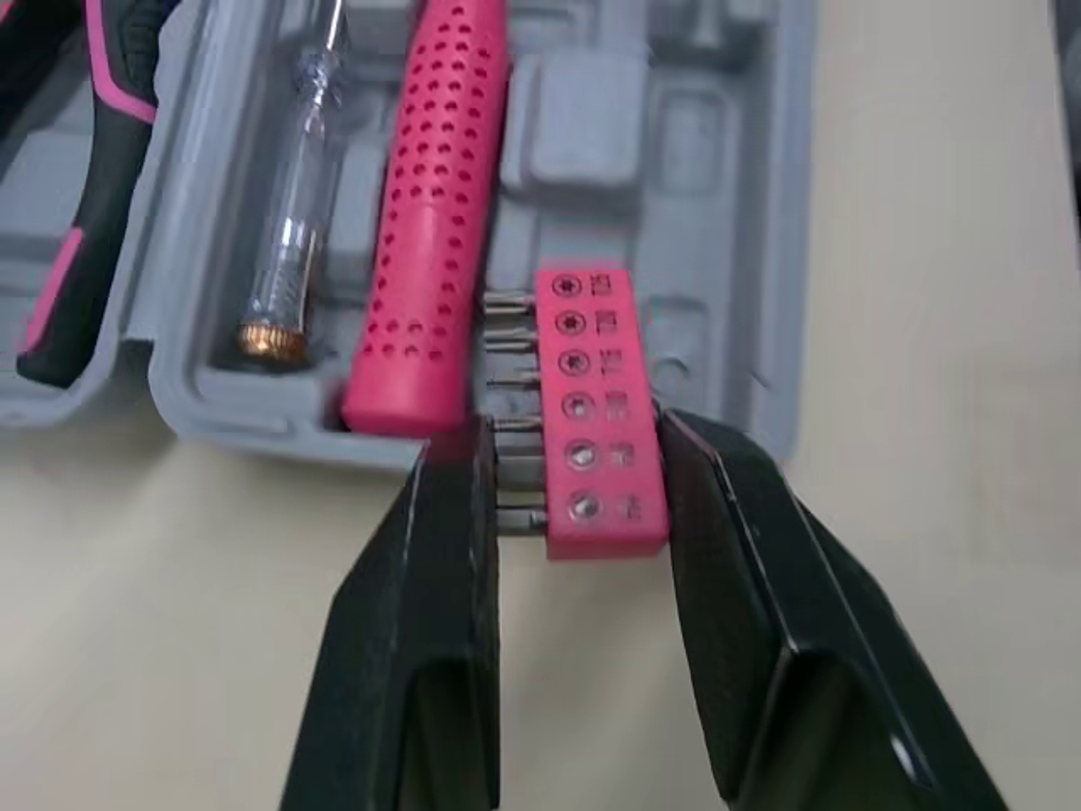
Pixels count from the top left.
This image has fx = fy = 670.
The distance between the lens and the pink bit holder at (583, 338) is 11 cm.
